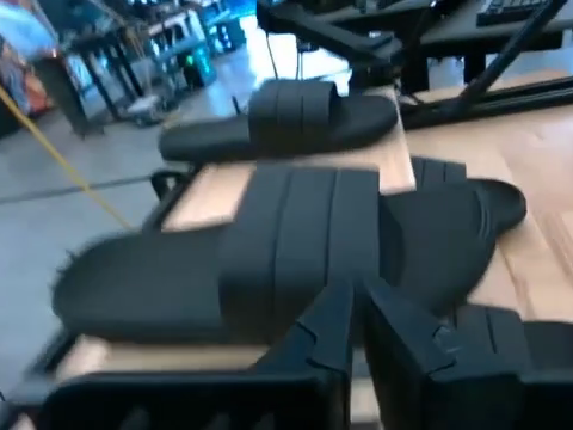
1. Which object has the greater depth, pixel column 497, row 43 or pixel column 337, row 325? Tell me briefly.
Farther: pixel column 497, row 43
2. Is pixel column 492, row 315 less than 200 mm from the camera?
No.
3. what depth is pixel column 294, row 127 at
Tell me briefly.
Roughly 362 mm.
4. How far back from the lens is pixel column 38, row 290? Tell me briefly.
2171 mm or so.
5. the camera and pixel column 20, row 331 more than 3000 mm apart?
No.
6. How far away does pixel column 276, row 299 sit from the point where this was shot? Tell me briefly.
Roughly 177 mm from the viewpoint.
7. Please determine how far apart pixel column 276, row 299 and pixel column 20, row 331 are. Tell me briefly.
Around 2208 mm, point to point.
